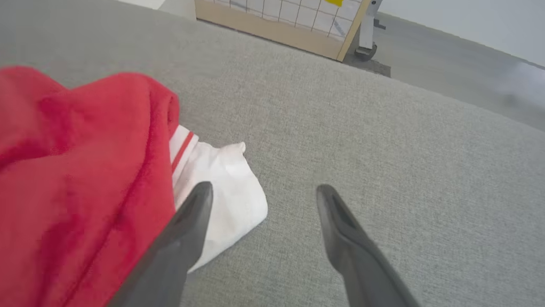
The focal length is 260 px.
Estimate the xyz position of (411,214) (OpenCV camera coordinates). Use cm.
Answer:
(10.8, 4.8, 20.8)

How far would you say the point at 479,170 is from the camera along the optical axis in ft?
0.812

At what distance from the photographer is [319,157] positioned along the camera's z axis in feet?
0.721

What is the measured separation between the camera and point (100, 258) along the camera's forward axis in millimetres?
136

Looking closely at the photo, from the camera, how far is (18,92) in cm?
16.4

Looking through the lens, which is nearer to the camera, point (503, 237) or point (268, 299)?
point (268, 299)

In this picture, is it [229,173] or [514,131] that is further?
[514,131]

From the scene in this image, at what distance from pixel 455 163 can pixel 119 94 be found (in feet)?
0.934

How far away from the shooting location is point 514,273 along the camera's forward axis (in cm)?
20.2

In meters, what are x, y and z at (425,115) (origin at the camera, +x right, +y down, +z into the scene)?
(0.155, -0.038, 0.276)

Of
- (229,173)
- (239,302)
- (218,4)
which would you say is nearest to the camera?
(239,302)

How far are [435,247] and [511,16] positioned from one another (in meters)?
0.945

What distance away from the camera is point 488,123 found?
29.2 centimetres

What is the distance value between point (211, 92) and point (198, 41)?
0.241 feet

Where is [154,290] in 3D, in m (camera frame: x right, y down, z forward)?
(-0.028, 0.033, 0.060)

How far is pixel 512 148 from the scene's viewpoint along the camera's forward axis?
10.86 inches

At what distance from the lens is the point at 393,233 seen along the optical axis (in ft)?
0.647

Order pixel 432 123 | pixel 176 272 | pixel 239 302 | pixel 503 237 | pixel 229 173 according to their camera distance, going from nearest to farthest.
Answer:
pixel 176 272 < pixel 239 302 < pixel 229 173 < pixel 503 237 < pixel 432 123

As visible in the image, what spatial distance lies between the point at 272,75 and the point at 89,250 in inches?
8.24

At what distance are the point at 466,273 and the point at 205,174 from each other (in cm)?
20.2

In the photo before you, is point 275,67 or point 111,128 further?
point 275,67

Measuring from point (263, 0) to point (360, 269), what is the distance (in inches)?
31.92

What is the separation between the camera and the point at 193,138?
0.634 ft
